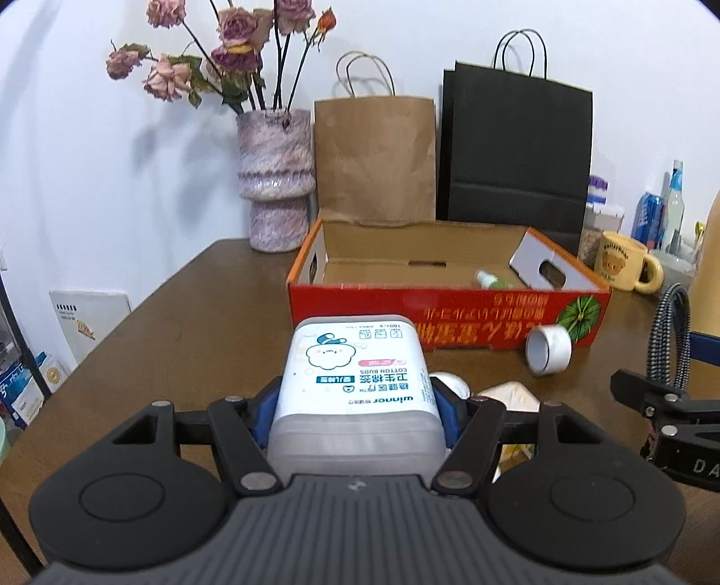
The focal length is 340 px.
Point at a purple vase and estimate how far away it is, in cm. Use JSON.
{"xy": [276, 175], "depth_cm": 49.1}
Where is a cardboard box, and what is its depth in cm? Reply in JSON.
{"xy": [416, 271], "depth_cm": 49.2}
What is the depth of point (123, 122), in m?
0.555
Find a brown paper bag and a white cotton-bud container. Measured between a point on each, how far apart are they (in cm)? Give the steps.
Brown paper bag: pixel (373, 145), depth ≈ 51.9 cm
White cotton-bud container: pixel (356, 409), depth ≈ 10.9 cm
Difference in the image plane ≈ 29.7 cm
Depth difference = 51.9 − 10.9 = 41.0 cm
Total distance = √(difference in the image plane² + depth difference²) = √(29.7² + 41.0²) = 50.6 cm
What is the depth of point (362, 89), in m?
0.527
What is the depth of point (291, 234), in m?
0.559
